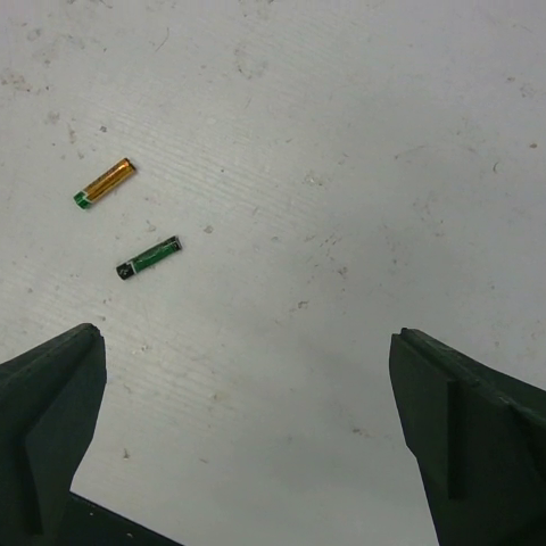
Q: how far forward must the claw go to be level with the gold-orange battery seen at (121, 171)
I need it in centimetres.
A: 17 cm
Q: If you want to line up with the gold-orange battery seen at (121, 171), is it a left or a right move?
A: left
